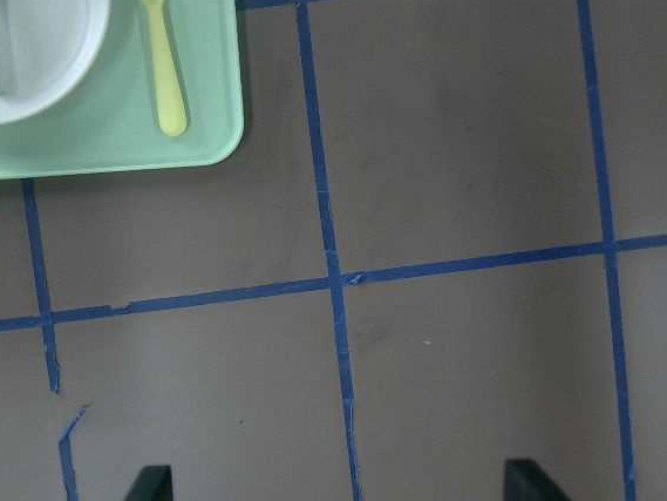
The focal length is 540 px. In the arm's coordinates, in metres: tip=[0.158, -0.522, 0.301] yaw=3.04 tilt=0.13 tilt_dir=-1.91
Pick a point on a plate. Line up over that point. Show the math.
Plate: pixel (47, 54)
Where the gripper would land: (301, 353)
Error right in the image ≈ -0.202 m
Error up in the image ≈ 0.249 m
Image right, in the arm's axes = (cos(yaw), sin(yaw)) = (cos(3.04), sin(3.04)) = (-0.995, 0.101)
Image up, in the arm's axes = (-sin(yaw), cos(yaw)) = (-0.101, -0.995)
Move = error right × image right + error up × image up = -0.202 × (-0.995, 0.101) + 0.249 × (-0.101, -0.995) = (0.176, -0.268) m
Goal = tip + move = (0.158, -0.522) + (0.176, -0.268) = (0.334, -0.790) m
Distance to move = √(0.176² + (-0.268)²) = 0.321 m
Lined up already (within 0.02 m)? 0.321 ≥ 0.02, so no
